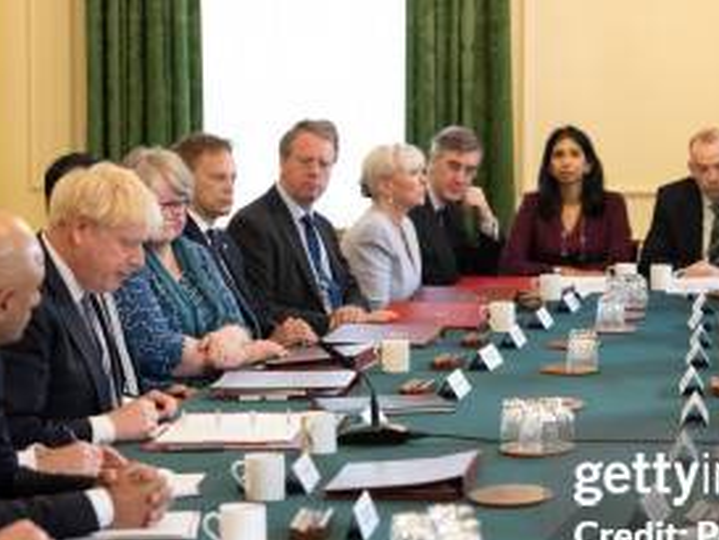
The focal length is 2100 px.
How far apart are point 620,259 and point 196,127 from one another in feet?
8.19

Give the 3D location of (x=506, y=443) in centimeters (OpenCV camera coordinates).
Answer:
(32, 38, 460)

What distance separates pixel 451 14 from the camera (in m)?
10.4

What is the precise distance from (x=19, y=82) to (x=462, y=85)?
2305 millimetres

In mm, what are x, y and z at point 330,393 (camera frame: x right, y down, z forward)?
(-76, 323, 5473)

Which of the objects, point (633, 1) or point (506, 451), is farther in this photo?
point (633, 1)

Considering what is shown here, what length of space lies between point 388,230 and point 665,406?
3108 mm

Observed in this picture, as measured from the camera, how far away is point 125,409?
484 cm

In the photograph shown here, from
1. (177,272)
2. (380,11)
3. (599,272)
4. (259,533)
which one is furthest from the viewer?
(380,11)

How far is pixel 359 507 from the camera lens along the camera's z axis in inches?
146

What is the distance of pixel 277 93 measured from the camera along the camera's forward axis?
10.9 meters

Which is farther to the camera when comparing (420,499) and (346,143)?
(346,143)

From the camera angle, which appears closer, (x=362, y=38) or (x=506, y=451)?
(x=506, y=451)

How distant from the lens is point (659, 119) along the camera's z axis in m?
10.5

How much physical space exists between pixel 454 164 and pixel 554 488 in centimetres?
531

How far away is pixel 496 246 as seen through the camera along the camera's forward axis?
9707mm

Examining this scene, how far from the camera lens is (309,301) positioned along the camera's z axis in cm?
780

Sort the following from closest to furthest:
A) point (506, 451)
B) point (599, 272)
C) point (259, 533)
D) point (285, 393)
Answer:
point (259, 533) → point (506, 451) → point (285, 393) → point (599, 272)

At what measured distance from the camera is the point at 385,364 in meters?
5.95

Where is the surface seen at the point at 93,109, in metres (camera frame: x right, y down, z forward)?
(-1.36, -0.82, 10.82)

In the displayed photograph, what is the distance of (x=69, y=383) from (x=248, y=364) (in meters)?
1.17

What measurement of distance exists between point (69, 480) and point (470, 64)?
6.55m

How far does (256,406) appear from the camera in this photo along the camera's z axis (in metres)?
5.36
